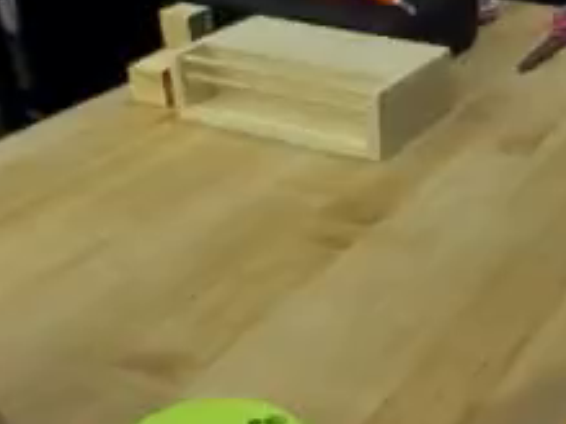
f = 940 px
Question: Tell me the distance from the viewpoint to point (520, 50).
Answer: Point (520, 50) sits about 885 millimetres away.

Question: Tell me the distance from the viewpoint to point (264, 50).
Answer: Point (264, 50) sits about 752 millimetres away.

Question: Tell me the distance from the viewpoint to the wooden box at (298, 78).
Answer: The wooden box at (298, 78) sits about 725 millimetres away.

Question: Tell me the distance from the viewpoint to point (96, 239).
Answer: Point (96, 239) sits about 614 millimetres away.

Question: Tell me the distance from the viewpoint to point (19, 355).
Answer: Point (19, 355) sits about 509 millimetres away.

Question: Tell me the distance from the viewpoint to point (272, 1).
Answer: Point (272, 1) sits about 849 millimetres away.

